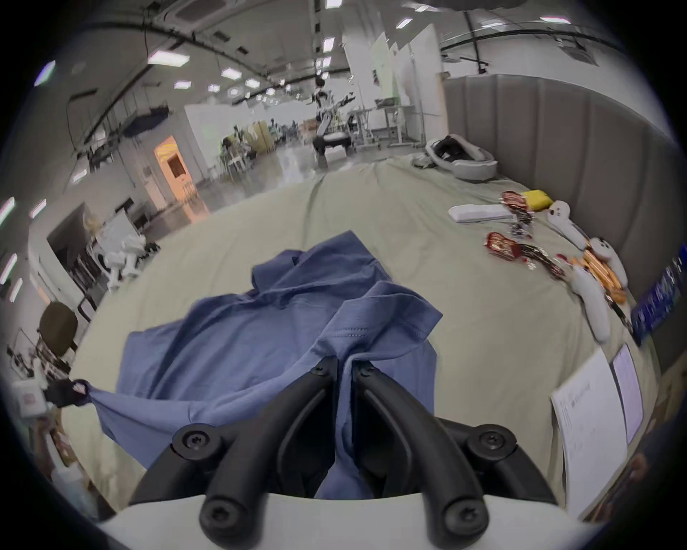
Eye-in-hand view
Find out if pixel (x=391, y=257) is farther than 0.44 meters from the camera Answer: No
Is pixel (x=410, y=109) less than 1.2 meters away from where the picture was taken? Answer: No
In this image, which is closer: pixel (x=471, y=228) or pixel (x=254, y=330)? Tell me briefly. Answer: Pixel (x=254, y=330) sits closer.
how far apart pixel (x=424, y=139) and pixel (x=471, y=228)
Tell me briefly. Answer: Close to 3.280 meters.
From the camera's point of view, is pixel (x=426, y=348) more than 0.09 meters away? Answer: Yes
